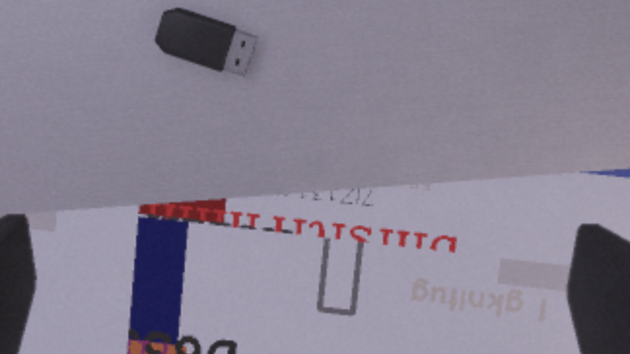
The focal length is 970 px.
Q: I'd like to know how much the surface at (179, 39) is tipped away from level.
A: 0 deg.
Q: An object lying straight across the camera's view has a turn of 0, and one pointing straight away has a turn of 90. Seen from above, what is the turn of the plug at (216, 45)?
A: 18 deg.
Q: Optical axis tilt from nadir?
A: 10 deg.
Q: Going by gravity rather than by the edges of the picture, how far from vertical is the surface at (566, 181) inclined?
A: 87 deg.
